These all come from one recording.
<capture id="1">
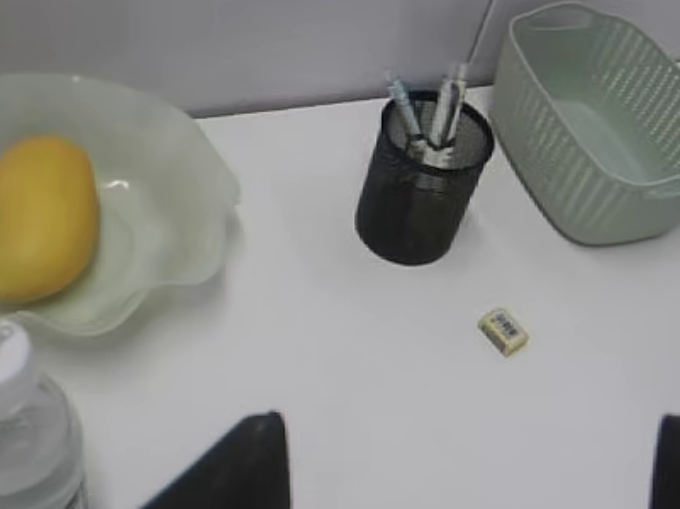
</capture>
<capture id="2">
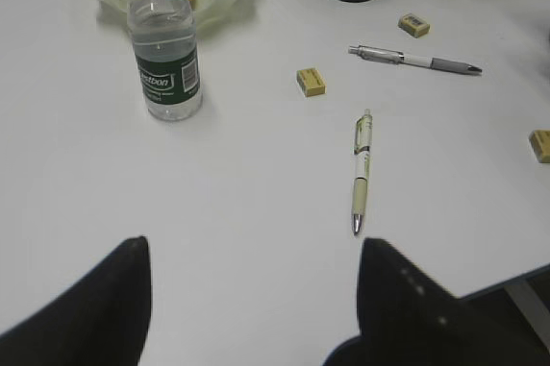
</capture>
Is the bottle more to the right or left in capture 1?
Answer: left
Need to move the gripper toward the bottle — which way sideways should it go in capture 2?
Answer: left
